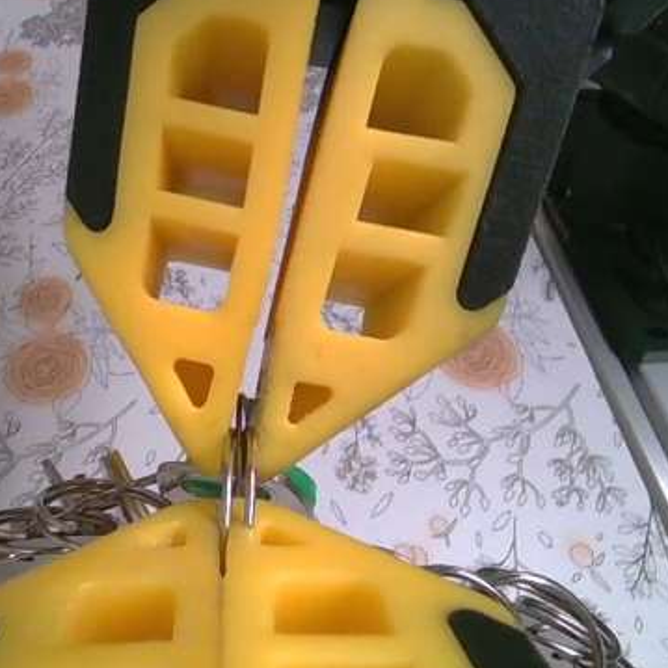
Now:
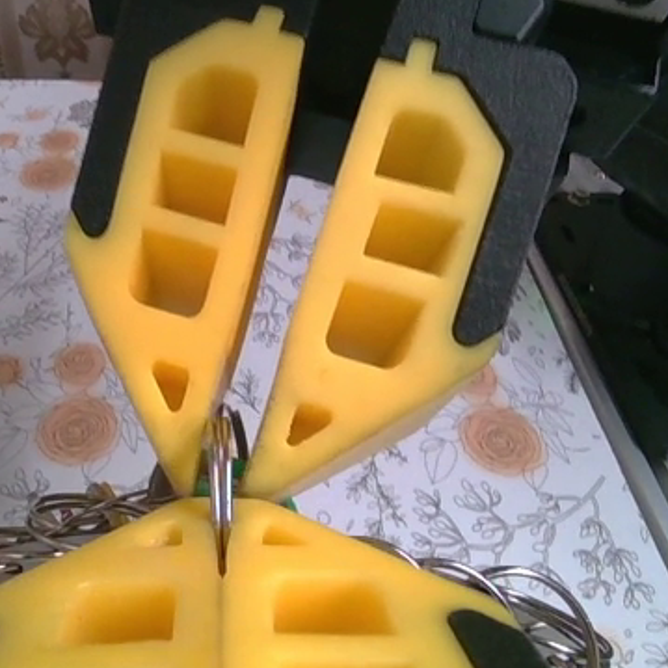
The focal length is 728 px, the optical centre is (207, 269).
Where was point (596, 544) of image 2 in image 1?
[570, 452]
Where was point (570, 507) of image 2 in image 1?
[545, 416]
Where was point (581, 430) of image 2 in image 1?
[557, 338]
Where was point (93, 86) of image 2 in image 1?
[45, 2]
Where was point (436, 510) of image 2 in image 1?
[412, 428]
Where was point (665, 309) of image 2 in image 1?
[642, 211]
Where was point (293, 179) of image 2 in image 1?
hidden
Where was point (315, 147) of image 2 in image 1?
moved
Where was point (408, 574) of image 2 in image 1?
on the gripper
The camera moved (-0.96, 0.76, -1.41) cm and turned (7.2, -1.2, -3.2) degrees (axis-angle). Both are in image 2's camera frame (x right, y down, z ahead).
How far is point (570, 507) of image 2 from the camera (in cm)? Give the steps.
Same point in image 1: (545, 416)
Lens distortion: small
Corrected for the turn = (545, 416) rotated by (-7.2, 1.2, 3.2) degrees = (565, 537)
Parallax in y = 537 - 507 = 30 px
Pixels from centre = 537 - 269 = 268 px
Depth = (focal length * move down - pixels from centre * move ahead) / parallax = (728 * 0.76 - 268 * (-1.41)) / 30 = (553.28 - (-377.88)) / 30 = 931.16 / 30 = 31.0 cm
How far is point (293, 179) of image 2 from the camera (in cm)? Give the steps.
Same point in image 1: hidden, so can't triangulate
Depth by eye ≈ 50.2 cm
